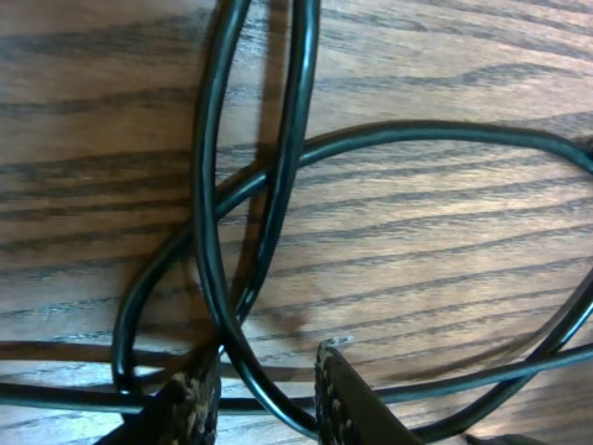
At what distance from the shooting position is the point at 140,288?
3.40 inches

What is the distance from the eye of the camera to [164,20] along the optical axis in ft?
0.237

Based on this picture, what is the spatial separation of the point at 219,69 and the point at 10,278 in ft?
0.197

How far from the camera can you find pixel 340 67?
0.283 ft

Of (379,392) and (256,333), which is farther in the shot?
(379,392)

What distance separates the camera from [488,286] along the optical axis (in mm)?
124

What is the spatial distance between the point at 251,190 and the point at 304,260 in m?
0.023

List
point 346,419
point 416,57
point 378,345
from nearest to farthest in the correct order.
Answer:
1. point 346,419
2. point 416,57
3. point 378,345

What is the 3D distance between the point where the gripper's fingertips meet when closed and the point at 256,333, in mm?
10

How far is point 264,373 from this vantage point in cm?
10.2

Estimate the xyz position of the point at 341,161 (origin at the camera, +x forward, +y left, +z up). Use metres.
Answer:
(0.094, -0.010, 0.014)

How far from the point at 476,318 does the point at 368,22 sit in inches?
3.62

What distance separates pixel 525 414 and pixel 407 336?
73mm

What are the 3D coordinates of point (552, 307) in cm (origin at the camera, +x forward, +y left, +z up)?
(13.7, -8.4, -2.8)

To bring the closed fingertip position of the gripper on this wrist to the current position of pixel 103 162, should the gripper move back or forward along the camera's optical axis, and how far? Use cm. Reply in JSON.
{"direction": "back", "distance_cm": 1.8}

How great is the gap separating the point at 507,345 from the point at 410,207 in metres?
0.068

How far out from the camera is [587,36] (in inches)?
4.09

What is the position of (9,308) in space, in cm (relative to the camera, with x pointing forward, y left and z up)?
(8.0, 6.1, -1.8)

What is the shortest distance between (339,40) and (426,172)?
0.039m

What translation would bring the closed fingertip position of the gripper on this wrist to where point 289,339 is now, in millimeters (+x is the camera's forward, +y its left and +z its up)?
(12, -5, 3)

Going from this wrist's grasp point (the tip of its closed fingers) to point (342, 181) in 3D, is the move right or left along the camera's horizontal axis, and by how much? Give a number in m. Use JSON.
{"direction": "right", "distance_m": 0.017}

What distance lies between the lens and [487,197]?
111 millimetres

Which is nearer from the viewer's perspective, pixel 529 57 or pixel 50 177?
pixel 50 177

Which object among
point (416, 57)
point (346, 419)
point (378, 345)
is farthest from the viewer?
point (378, 345)

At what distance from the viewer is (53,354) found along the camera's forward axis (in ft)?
0.285

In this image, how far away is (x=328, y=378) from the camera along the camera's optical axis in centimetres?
7.9

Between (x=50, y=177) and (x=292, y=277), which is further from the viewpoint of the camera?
(x=292, y=277)
